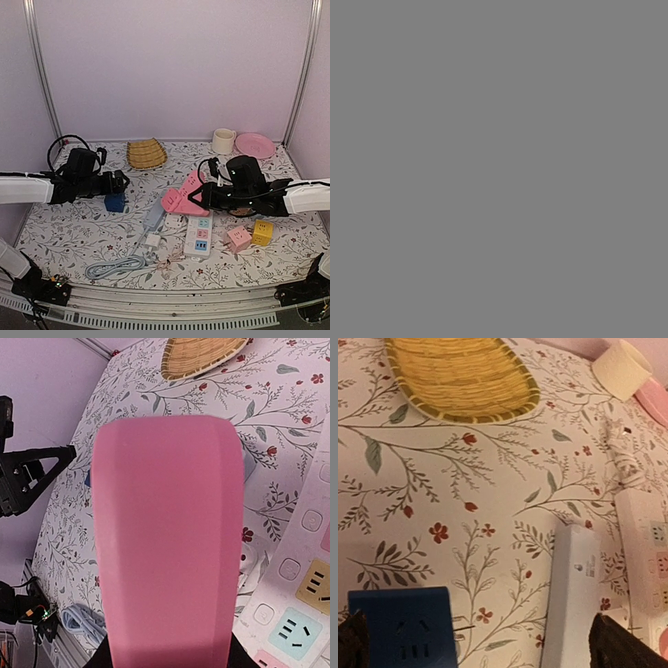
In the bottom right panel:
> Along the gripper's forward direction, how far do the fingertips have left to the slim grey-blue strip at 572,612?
8.4 cm along the approach axis.
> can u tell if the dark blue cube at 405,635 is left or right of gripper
Pretty sure it's left.
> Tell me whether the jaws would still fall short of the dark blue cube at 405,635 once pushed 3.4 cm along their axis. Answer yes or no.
no
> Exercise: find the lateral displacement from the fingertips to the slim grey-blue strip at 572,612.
That's 8.1 cm to the right.
